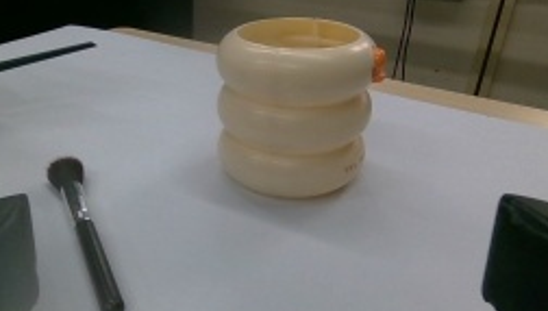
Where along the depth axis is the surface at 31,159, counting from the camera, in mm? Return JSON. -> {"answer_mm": 343}
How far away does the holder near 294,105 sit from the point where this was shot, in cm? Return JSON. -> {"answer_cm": 28.0}
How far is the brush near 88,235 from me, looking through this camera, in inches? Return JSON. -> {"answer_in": 10.0}
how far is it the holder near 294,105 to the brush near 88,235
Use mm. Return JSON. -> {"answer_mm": 140}
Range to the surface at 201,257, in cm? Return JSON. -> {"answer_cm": 25.9}
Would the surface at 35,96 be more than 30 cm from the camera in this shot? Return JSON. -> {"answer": true}
